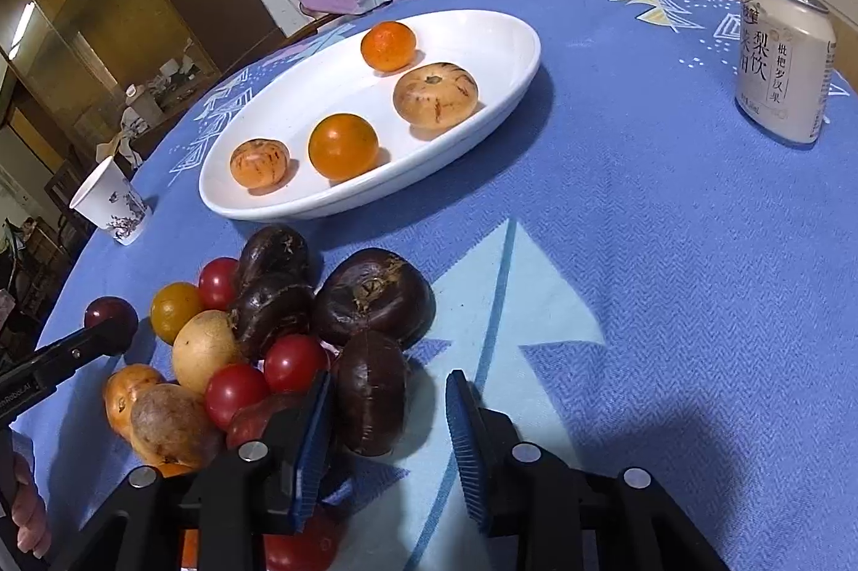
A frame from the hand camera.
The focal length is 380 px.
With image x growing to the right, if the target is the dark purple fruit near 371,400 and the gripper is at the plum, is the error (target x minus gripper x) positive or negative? positive
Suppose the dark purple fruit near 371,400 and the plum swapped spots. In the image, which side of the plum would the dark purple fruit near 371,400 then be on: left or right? left
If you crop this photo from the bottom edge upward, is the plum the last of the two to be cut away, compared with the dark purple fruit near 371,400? yes
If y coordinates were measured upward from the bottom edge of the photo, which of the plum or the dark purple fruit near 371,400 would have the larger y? the plum
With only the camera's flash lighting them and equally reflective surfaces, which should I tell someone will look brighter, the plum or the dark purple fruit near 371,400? the dark purple fruit
